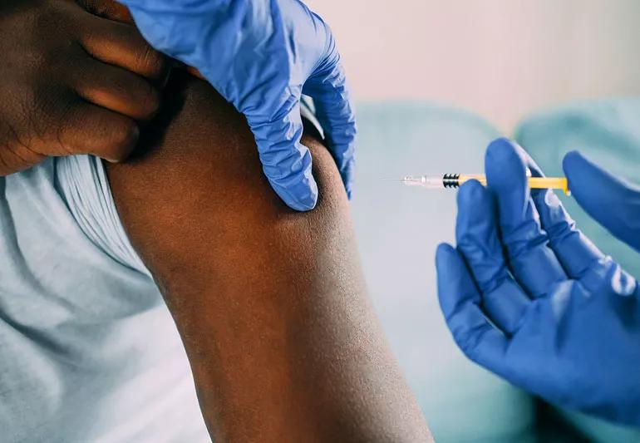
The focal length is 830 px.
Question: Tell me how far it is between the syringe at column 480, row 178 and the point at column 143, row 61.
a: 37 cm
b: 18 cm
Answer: b

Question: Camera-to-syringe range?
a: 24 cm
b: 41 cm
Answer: b

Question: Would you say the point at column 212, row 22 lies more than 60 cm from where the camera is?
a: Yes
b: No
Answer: b

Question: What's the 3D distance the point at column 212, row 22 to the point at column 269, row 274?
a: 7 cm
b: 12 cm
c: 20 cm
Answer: b

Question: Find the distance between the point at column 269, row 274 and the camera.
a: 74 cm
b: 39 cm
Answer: b

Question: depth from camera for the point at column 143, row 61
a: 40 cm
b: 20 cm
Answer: a

